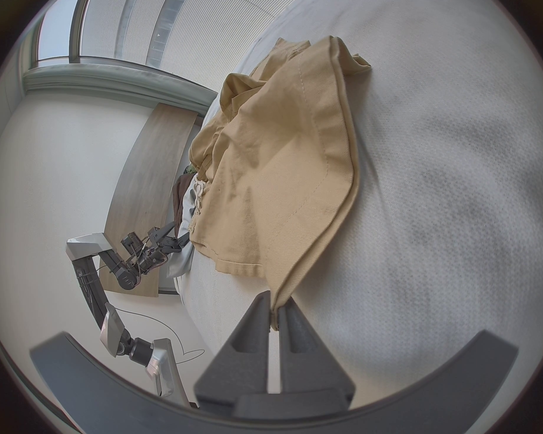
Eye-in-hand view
<question>Tell me the distance between the camera and the spot at pixel [167, 98]. In mm, please. Roughly is fine. Just the number.</question>
<answer>921</answer>
<question>How much further from the lens than the spot at pixel [245, 301] is the spot at pixel [163, 132] (mm)? Roughly is fine. Just the number.</question>
<answer>810</answer>
<question>Can you tell how much farther the camera is from the spot at pixel [204, 252] than from the spot at pixel [281, 283] (mm)? Roughly is fine. Just the number.</question>
<answer>222</answer>
<question>How far from the spot at pixel [204, 252] is the spot at pixel [147, 181] (mm)? Roughly is fine. Just the number.</question>
<answer>951</answer>
